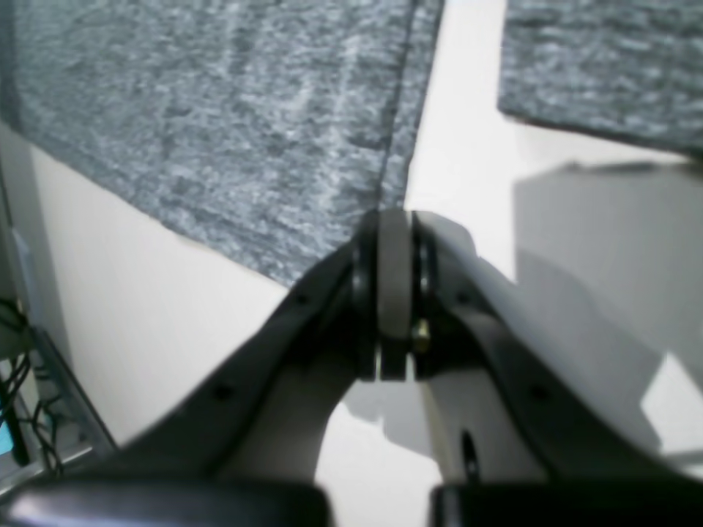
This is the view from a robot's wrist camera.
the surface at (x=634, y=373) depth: 4 inches
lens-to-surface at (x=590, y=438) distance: 2 inches
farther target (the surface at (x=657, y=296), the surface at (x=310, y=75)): the surface at (x=310, y=75)
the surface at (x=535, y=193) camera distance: 4 inches
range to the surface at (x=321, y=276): 4 inches
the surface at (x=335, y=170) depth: 5 inches
